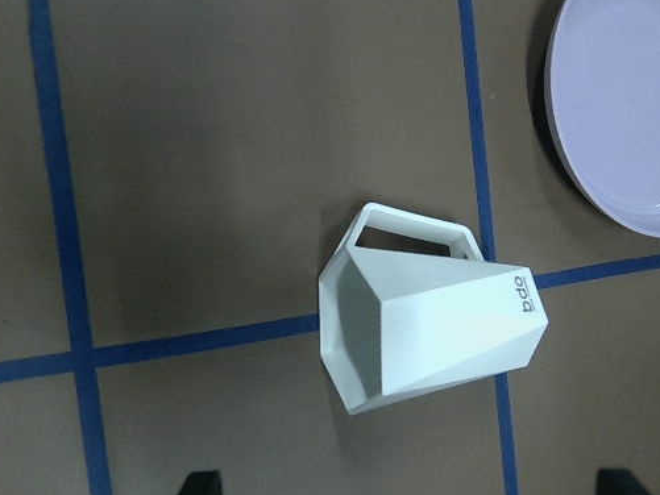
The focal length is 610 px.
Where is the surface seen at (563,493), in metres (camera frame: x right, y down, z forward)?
(0.159, 0.168, 0.404)

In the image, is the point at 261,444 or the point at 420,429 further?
the point at 420,429

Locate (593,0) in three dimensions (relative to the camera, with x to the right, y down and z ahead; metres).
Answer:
(0.174, -0.164, 0.395)

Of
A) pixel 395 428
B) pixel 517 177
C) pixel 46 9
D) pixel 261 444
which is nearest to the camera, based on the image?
pixel 46 9

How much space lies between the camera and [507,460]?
389 millimetres

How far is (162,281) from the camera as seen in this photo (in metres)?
0.32

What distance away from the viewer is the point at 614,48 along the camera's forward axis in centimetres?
40.6

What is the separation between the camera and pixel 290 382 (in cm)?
34.0

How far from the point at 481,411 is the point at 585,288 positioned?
112 millimetres

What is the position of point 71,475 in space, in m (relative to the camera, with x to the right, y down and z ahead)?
(-0.126, 0.112, 0.305)

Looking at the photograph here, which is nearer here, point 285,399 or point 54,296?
point 54,296

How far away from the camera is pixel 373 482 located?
14.09 inches

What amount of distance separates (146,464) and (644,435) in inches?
13.43

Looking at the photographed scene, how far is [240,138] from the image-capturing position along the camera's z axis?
33.0 centimetres

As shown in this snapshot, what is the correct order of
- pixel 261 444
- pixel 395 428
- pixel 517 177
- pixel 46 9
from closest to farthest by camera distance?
pixel 46 9
pixel 261 444
pixel 395 428
pixel 517 177

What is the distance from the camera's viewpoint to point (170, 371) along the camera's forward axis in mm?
319

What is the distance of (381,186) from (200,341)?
0.439 ft

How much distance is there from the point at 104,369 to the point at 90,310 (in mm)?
30

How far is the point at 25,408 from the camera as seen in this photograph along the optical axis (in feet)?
0.98

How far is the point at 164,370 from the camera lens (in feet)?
1.04

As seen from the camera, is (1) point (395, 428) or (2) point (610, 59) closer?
(1) point (395, 428)

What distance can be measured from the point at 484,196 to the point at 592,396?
163mm

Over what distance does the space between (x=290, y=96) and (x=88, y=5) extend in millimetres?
107
